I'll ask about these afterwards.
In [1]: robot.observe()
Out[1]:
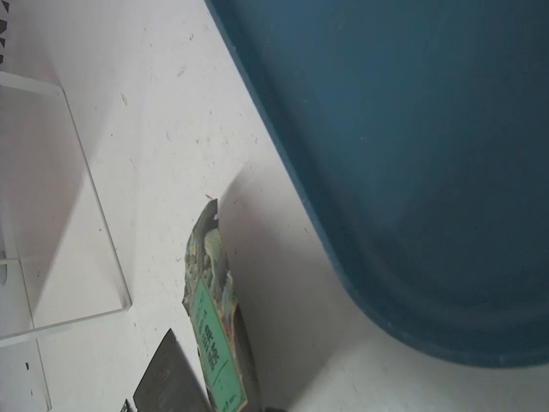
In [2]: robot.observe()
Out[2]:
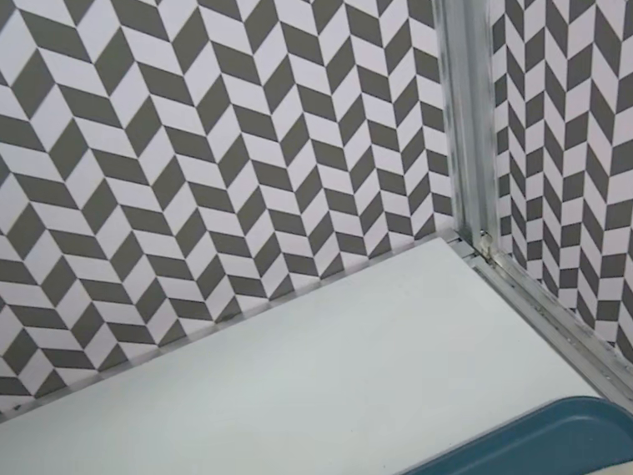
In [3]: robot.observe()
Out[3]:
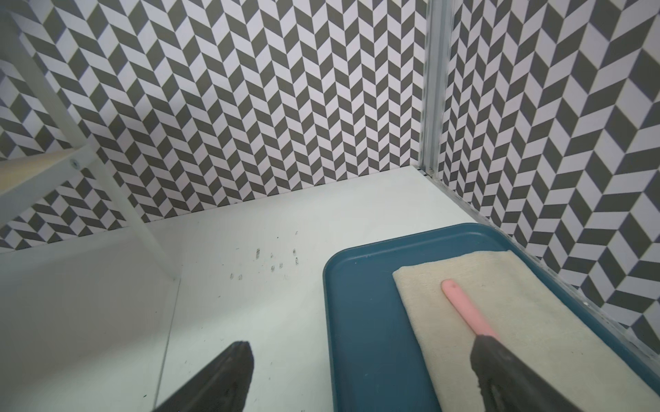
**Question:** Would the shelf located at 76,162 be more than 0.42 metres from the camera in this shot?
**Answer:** No

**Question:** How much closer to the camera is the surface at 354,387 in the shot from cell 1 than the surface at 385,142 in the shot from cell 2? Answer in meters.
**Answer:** 0.397 metres

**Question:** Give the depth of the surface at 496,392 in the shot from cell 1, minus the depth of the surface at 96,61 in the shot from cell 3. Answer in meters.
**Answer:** -0.245 metres

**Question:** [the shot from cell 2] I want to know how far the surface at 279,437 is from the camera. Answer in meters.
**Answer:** 0.382 metres

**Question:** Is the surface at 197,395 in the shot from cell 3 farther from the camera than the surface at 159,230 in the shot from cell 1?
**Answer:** No

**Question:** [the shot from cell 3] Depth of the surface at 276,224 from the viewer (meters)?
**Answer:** 0.378 metres

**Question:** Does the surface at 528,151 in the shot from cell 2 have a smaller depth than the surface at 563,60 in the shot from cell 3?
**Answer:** No

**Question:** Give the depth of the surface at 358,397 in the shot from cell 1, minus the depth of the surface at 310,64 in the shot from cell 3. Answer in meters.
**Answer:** -0.282 metres

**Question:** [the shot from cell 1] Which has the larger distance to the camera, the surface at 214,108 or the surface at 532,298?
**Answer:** The surface at 214,108

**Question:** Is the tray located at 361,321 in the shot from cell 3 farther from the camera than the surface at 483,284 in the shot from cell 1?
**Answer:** Yes

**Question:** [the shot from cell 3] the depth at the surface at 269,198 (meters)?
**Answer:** 0.442 metres

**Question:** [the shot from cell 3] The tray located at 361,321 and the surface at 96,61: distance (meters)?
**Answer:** 0.492 metres

